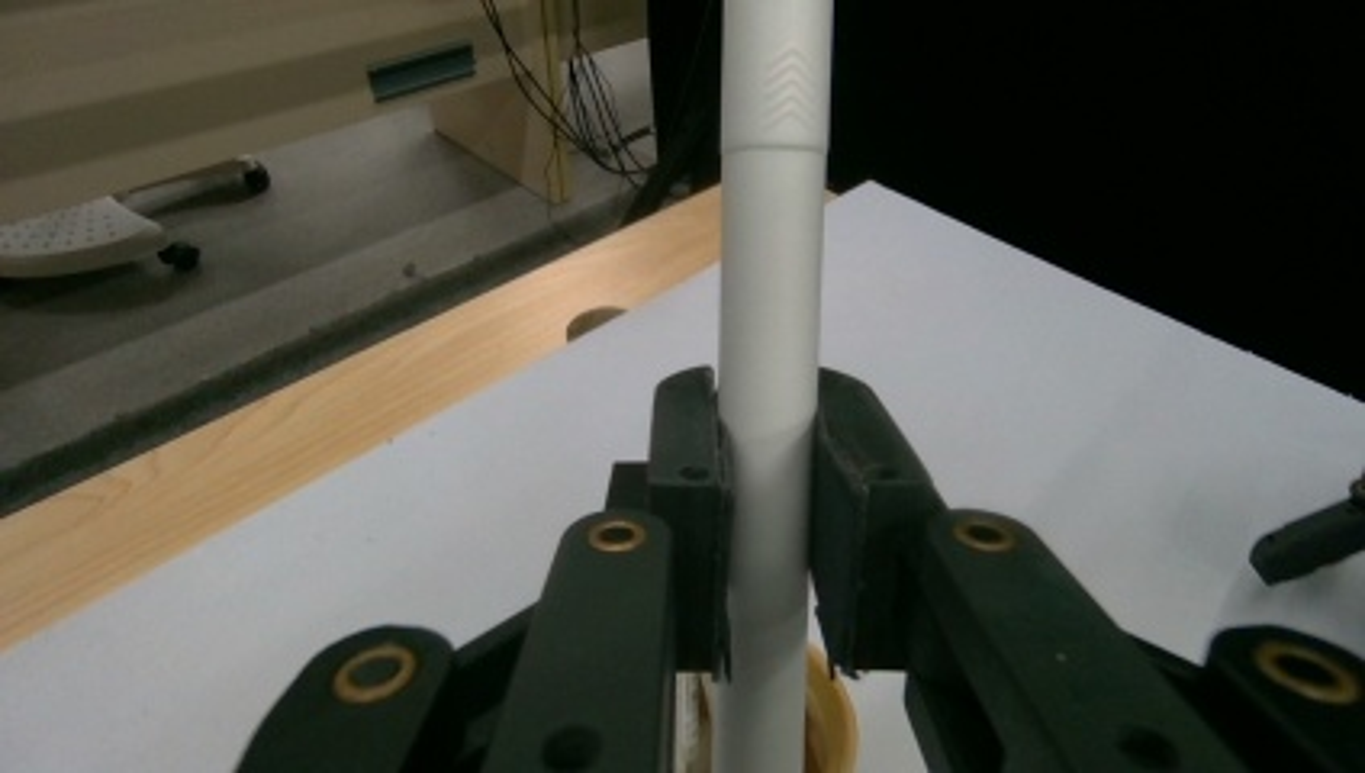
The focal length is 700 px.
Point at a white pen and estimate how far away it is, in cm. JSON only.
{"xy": [771, 323], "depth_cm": 8.8}
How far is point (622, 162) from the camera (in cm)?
181.6
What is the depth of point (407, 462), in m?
0.334
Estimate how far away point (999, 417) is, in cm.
36.6
